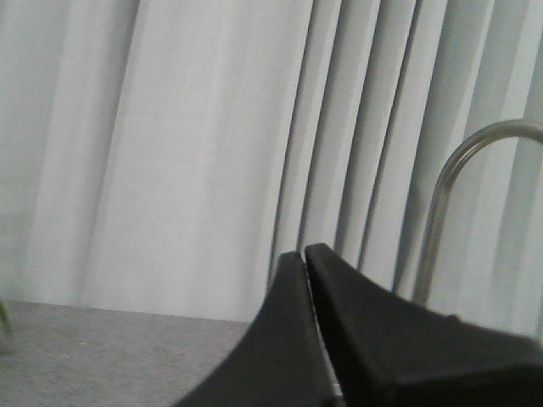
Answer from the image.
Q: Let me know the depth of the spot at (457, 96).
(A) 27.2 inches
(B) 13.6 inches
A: A
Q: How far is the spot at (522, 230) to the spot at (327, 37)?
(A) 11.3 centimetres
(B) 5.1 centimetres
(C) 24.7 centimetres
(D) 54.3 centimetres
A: D
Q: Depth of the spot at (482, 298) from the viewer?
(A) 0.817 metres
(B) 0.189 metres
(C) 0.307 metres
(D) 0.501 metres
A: A
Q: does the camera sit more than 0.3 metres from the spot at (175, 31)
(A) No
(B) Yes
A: B
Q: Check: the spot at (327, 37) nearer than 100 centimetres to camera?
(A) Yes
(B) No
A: A
